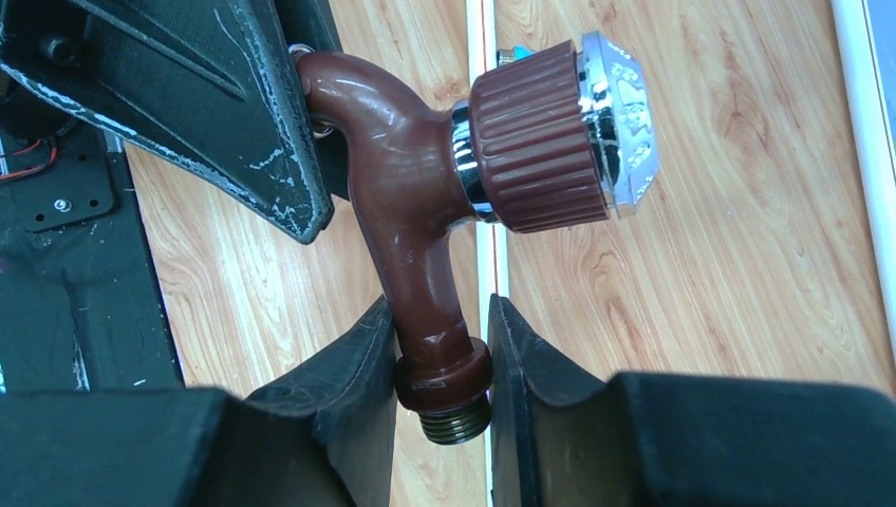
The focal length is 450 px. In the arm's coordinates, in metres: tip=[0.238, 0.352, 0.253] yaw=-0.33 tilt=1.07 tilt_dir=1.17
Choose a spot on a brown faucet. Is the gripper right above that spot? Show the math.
Brown faucet: at (489, 161)
Spot straight below the gripper: (425, 305)
Error right in the picture ~ 0.007 m
Error up in the picture ~ 0.023 m
Picture right, in the arm's axes = (cos(yaw), sin(yaw)) = (cos(-0.33), sin(-0.33)) = (0.946, -0.324)
Picture up, in the arm's axes = (-sin(yaw), cos(yaw)) = (0.324, 0.946)
Move = error right * picture right + error up * picture up = 0.007 * (0.946, -0.324) + 0.023 * (0.324, 0.946) = (0.014, 0.019) m
Target = tip + move = (0.238, 0.352) + (0.014, 0.019) = (0.252, 0.371) m
Distance to move = sqrt(0.014**2 + 0.019**2) = 0.024 m
Lined up (within 0.02 m)? 0.024 >= 0.02, so no
